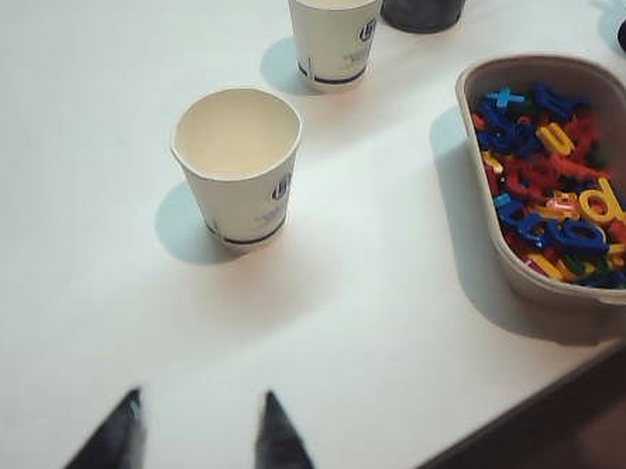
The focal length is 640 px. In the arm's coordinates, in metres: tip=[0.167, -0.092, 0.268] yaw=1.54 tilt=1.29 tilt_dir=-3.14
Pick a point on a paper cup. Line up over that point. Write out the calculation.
Paper cup: pixel (237, 138)
Spot straight below the gripper: below the picture
Offset right in the picture ≈ -0.029 m
Offset up in the picture ≈ 0.256 m
Picture right, in the arm's axes = (cos(yaw), sin(yaw)) = (cos(1.54), sin(1.54)) = (0.031, 1.000)
Picture up, in the arm's axes = (-sin(yaw), cos(yaw)) = (-1.000, 0.031)
Move = offset right × picture right + offset up × picture up = -0.029 × (0.031, 1.000) + 0.256 × (-1.000, 0.031) = (-0.257, -0.021) m
New position = tip + move = (0.167, -0.092) + (-0.257, -0.021) = (-0.090, -0.113) m
Distance to move = √((-0.257)² + (-0.021)²) = 0.258 m
Already lined up (within 0.02 m)? 0.258 ≥ 0.02, so no
